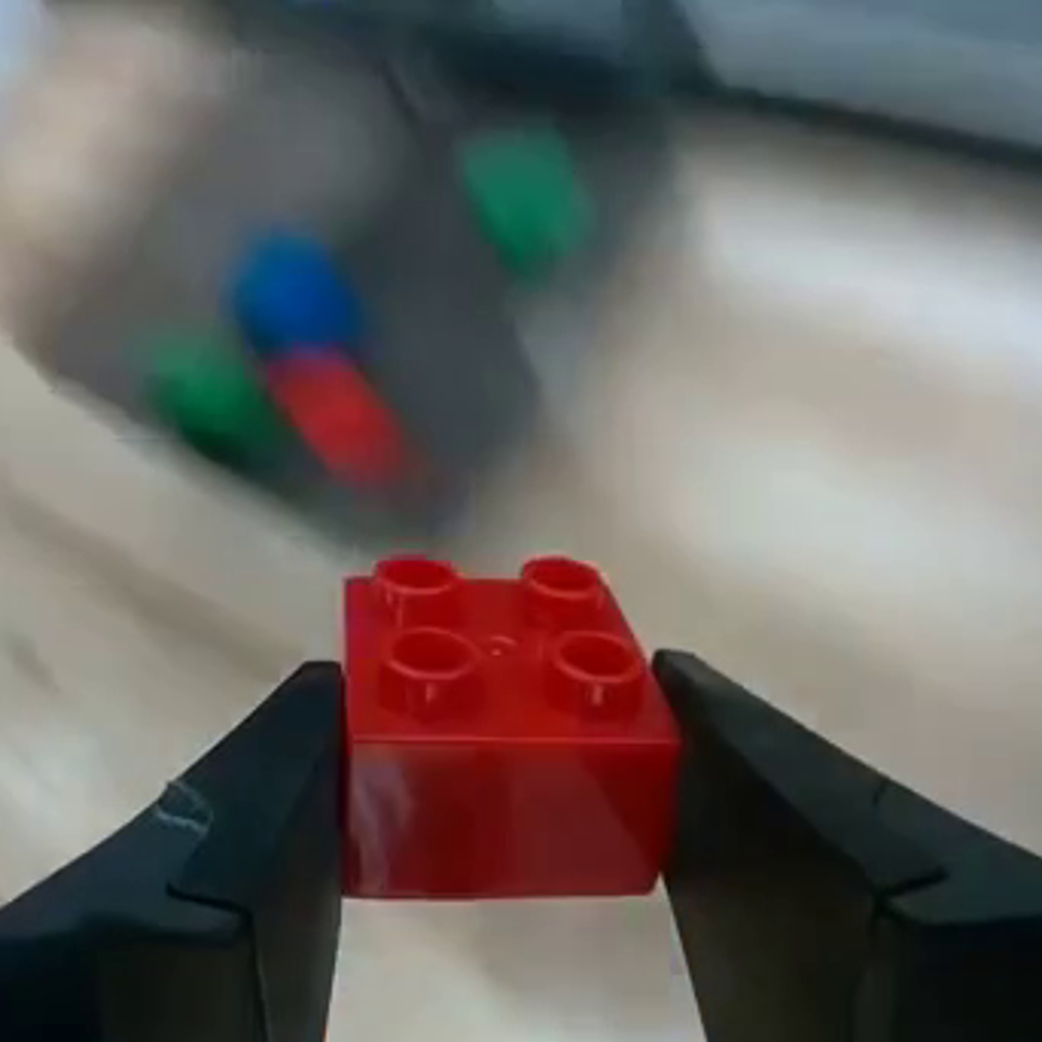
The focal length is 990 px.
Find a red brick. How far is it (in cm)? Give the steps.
Pixel: (507, 732)
Edge pixels: (348, 728), (671, 728)
Size in the image = 671 - 348 = 323 px
Real size: about 3.0 cm
Depth = focal length * real size / size in the image = 990 * 3.0 / 323 = 9.2 cm
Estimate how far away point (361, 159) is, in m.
0.36
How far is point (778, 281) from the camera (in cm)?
33.7
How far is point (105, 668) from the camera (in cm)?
36.4
